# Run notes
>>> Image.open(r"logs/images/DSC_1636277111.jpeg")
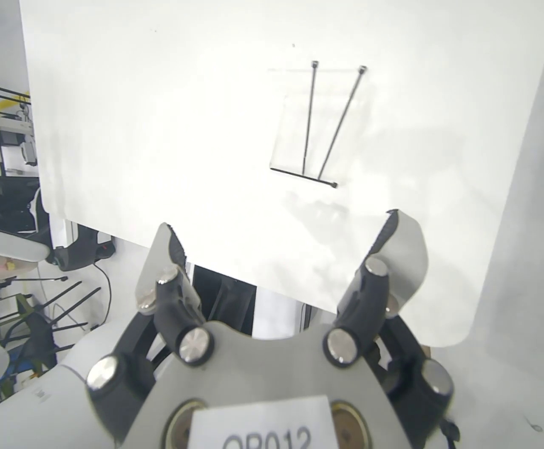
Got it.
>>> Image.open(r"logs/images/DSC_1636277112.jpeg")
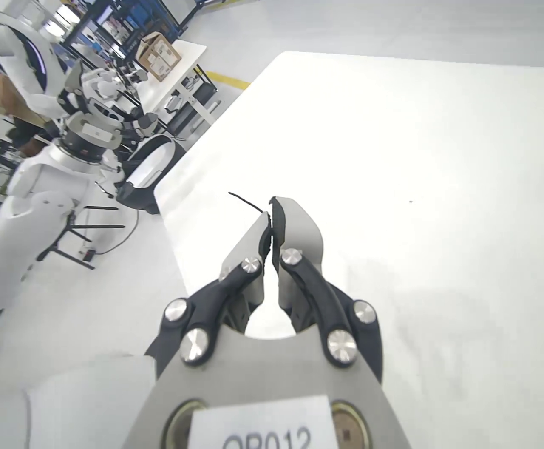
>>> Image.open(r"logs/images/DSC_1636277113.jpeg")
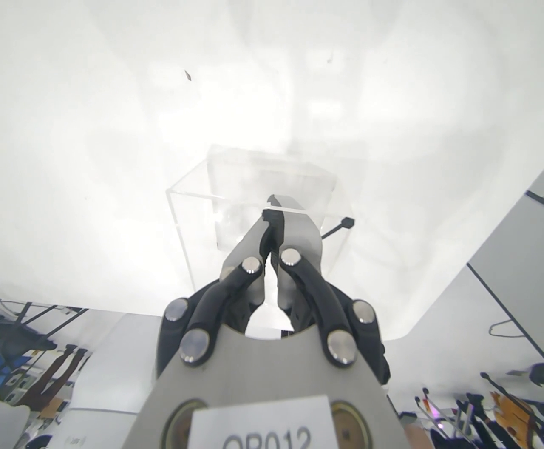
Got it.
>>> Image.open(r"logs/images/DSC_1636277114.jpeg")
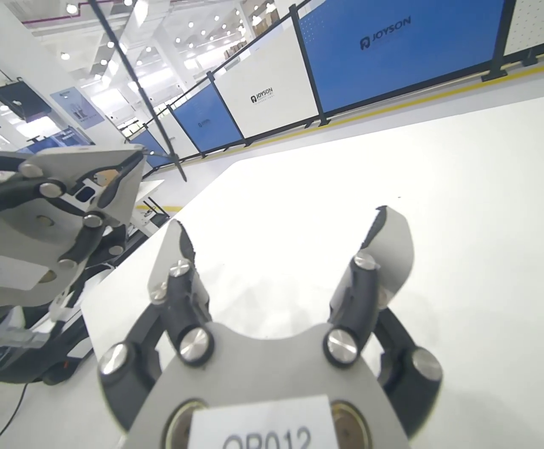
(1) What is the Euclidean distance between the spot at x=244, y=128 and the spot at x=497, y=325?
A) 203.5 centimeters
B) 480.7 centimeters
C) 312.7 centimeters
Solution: C
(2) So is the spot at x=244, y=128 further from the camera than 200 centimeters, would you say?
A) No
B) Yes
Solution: B
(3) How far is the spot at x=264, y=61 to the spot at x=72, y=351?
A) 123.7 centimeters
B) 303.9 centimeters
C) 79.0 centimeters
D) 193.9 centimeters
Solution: B
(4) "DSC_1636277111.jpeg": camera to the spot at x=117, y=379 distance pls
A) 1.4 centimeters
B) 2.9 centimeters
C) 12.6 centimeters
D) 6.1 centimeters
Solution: D
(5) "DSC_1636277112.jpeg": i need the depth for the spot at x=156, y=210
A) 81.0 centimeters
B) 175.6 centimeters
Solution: B
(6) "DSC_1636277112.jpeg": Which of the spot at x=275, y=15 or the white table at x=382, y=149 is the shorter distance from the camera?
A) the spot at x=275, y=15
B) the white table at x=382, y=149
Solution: B
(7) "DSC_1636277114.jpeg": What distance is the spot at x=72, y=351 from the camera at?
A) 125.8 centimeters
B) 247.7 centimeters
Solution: A
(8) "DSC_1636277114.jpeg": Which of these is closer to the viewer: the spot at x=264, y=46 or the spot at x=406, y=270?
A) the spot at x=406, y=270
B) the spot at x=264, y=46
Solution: A
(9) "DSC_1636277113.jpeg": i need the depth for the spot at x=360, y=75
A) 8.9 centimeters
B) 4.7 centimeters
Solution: A
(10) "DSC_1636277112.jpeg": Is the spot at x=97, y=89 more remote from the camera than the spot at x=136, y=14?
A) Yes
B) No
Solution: B
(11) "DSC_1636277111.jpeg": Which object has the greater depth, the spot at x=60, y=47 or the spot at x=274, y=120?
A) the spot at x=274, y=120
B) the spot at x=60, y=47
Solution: B
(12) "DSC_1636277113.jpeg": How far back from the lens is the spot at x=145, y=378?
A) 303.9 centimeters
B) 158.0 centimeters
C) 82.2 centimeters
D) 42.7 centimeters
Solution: D
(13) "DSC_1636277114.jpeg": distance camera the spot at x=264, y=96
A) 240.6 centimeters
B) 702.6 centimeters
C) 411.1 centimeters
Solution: A
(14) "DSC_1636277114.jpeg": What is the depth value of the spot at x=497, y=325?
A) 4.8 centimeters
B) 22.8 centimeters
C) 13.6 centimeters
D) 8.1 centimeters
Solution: C
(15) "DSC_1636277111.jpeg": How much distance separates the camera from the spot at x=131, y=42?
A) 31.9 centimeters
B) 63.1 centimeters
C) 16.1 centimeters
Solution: A
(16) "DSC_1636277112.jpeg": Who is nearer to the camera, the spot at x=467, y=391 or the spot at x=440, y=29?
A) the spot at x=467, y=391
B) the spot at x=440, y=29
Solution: A
